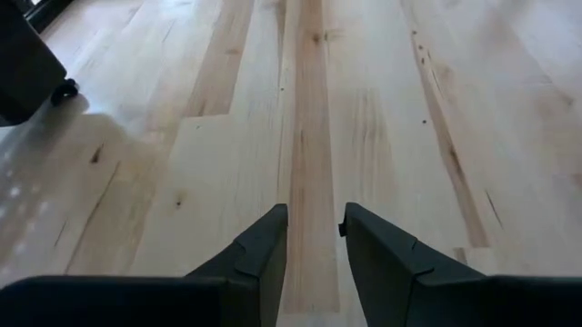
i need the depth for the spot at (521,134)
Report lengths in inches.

8.1

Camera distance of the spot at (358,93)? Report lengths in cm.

25.3

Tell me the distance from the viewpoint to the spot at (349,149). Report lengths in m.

0.219

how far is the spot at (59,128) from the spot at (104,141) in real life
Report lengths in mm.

62

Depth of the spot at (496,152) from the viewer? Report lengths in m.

0.200

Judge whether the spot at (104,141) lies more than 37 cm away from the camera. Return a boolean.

False

